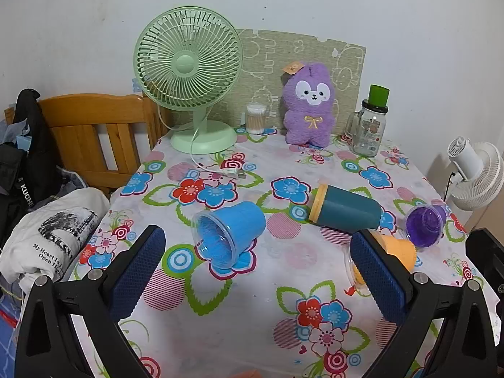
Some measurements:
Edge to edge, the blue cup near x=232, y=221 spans seven centimetres.
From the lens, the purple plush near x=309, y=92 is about fifty-three centimetres away.
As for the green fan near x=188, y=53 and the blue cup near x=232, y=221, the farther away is the green fan.
